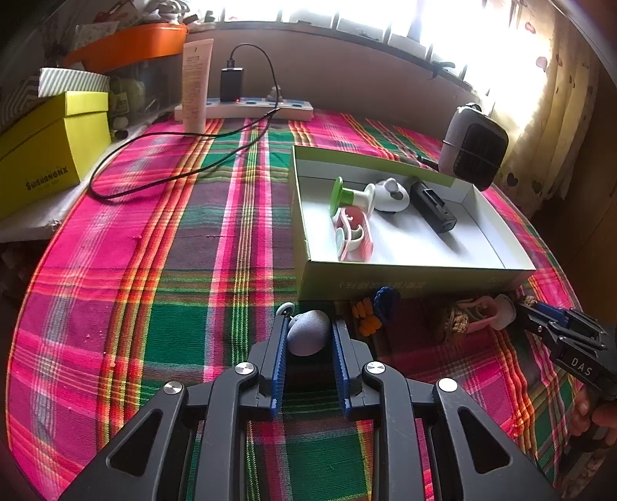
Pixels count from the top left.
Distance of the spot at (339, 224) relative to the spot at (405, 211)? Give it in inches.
3.7
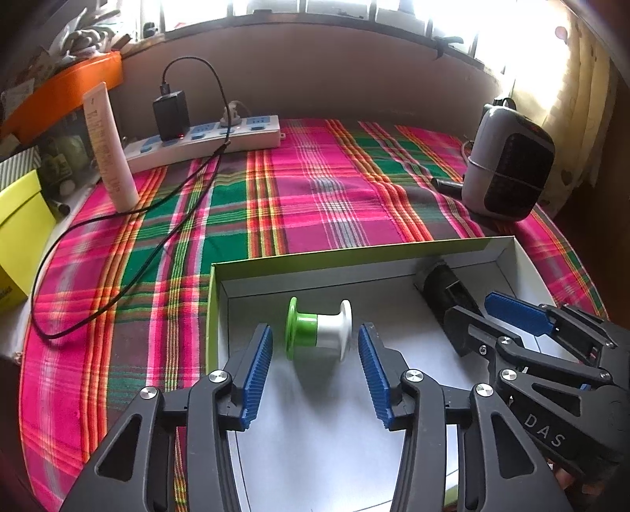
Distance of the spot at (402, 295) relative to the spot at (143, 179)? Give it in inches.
12.9
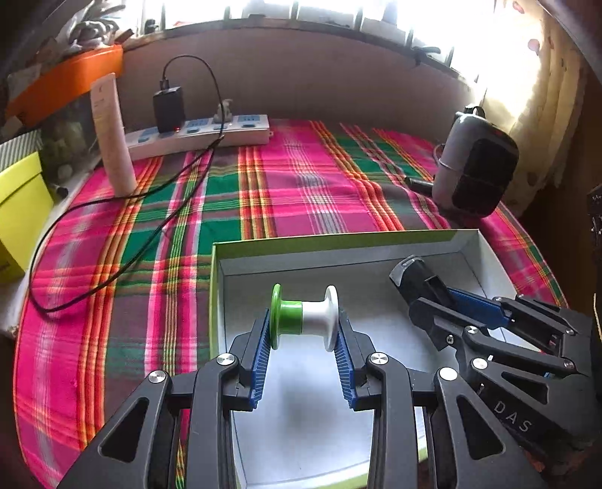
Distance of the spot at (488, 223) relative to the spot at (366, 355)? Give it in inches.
13.0
